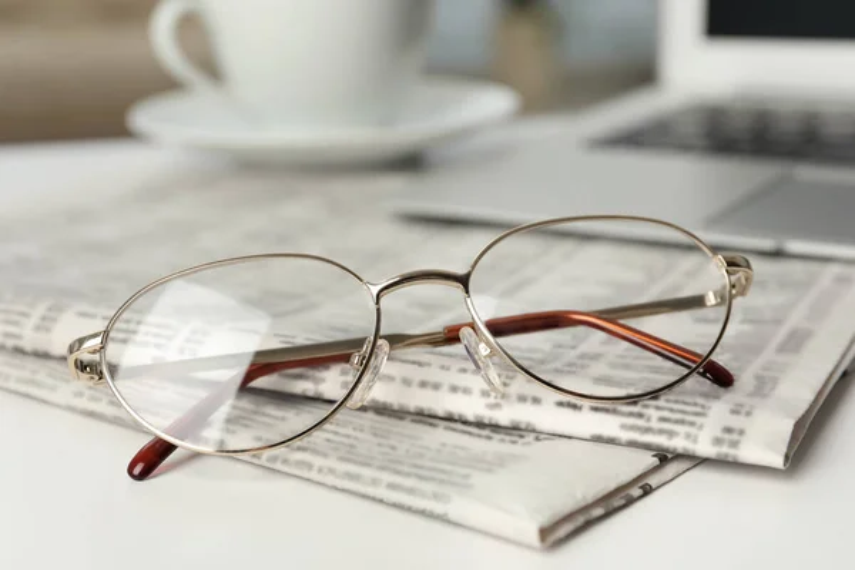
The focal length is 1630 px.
How wide is the eyeglass nose pad at (369, 372), for grasping purposes (centimeters)? Number only.
Answer:
0.6
Taking depth into account, what's the distance between the eyeglass nose pad at (369, 372) and the eyeglasses at (342, 346) (centimeters)? Number only.
Answer:
1.1
In actual size, not how it looks in the picture, is the gold eyeglass frame or the eyeglass nose pad at (369, 372) bigger?
Answer:
gold eyeglass frame
